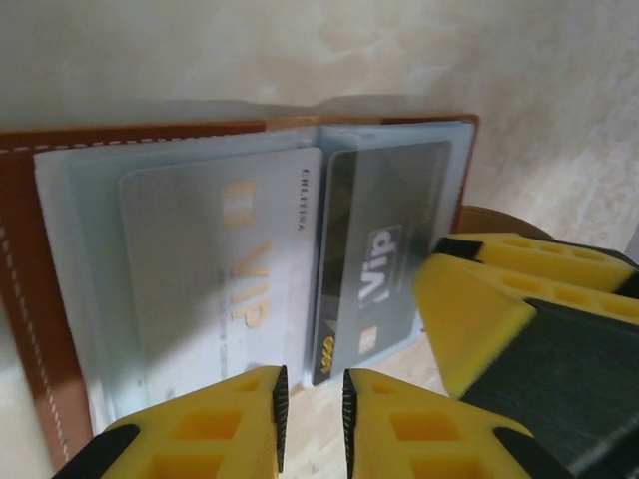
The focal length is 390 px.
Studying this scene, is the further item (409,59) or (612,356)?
(409,59)

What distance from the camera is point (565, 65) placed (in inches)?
7.68

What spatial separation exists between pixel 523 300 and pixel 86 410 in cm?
11.3

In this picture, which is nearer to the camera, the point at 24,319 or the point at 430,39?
the point at 24,319

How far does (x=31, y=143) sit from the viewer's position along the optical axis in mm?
71

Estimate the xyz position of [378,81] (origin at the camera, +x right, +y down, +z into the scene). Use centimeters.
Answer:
(2.0, -5.0, 12.0)

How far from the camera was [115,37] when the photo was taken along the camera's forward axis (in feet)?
0.242

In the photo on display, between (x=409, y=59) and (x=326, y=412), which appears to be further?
(x=326, y=412)

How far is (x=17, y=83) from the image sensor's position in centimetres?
6.7

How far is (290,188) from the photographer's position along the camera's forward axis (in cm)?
10.2

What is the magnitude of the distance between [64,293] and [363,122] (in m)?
0.093

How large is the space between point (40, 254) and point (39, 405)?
40mm

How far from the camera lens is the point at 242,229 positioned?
0.320 feet

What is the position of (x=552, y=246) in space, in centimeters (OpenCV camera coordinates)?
(8.9, 0.2, 14.5)

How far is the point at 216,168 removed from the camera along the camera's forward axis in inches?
3.43

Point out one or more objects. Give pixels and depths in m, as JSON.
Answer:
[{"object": "silver VIP card", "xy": [215, 259], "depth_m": 0.096}, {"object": "brown card holder", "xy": [30, 300], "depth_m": 0.080}, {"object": "dark VIP card", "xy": [384, 230], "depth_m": 0.132}]

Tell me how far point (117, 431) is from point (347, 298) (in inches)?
3.34

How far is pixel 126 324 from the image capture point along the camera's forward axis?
89mm
